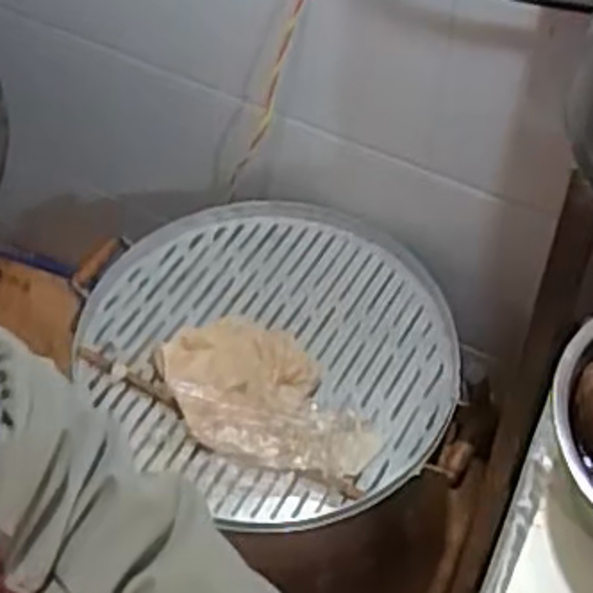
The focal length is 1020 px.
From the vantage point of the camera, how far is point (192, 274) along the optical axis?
4.382 ft

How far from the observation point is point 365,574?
1419 millimetres

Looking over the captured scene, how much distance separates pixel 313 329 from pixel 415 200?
0.683 ft

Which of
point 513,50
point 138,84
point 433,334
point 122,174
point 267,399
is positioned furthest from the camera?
point 122,174

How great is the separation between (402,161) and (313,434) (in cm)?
36.2

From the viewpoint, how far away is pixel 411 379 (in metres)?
1.22

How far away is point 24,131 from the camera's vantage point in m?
1.61

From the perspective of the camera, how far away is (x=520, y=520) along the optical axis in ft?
2.23

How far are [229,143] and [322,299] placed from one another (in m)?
0.27

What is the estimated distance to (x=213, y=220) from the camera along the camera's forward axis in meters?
1.37

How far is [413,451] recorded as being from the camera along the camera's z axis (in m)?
1.15

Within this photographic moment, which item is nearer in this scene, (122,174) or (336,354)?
(336,354)

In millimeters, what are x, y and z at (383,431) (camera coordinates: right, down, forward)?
(99, 153, 1176)

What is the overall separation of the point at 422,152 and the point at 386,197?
0.319 ft

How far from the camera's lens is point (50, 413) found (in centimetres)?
36.3

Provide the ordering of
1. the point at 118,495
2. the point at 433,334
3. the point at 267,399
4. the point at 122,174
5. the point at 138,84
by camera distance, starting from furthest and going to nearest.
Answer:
the point at 122,174, the point at 138,84, the point at 433,334, the point at 267,399, the point at 118,495

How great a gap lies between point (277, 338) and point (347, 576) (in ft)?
1.24

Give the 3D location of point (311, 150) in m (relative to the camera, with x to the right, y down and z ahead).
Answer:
(0.020, -0.190, 1.328)

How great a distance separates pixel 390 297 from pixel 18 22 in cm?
65.1

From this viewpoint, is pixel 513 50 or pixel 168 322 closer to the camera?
pixel 513 50

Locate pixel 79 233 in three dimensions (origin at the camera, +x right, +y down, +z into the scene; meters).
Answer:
(-0.366, -0.108, 1.745)

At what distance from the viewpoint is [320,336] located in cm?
126.2

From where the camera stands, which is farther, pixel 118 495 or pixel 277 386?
pixel 277 386
